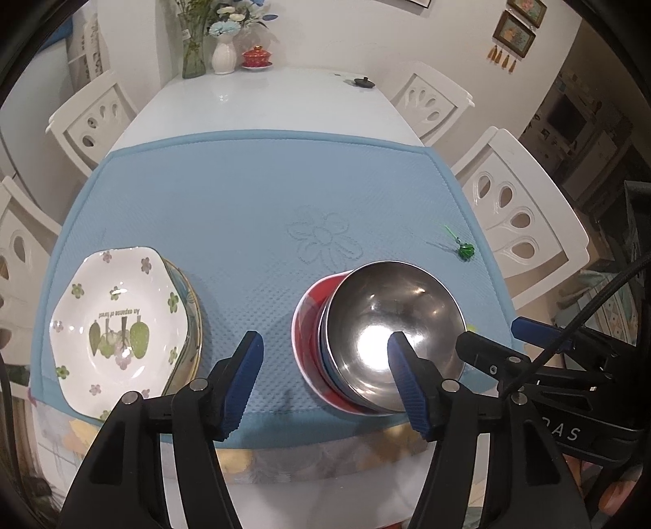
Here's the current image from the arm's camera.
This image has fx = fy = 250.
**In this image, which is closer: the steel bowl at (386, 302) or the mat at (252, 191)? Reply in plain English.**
The steel bowl sits closer.

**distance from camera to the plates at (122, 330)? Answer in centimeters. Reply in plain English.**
The depth is 19.6cm.

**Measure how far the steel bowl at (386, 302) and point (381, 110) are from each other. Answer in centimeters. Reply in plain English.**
Around 65.0cm.

